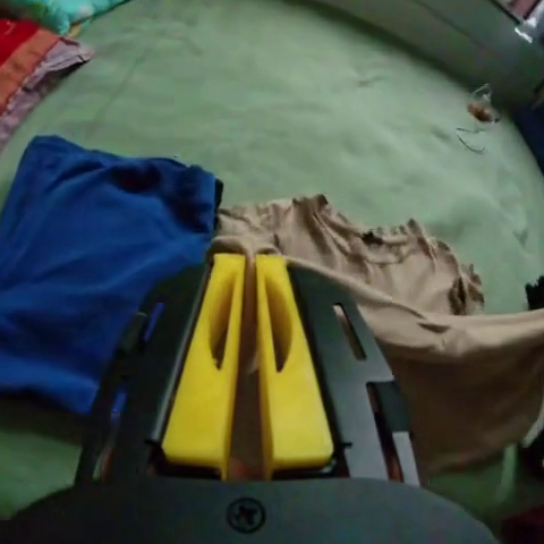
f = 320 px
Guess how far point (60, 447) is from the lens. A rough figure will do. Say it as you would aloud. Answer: thirty centimetres
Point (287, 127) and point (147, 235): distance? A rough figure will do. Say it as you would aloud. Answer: forty centimetres
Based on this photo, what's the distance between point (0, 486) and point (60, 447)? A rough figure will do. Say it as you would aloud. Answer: eleven centimetres
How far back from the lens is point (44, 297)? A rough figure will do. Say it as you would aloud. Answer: thirty-one centimetres
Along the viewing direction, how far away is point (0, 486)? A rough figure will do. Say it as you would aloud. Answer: twenty-four centimetres
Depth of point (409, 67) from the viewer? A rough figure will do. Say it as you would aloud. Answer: one hundred sixteen centimetres
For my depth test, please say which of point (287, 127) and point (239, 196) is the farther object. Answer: point (287, 127)
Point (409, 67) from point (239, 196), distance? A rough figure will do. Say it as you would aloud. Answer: one hundred twenty centimetres
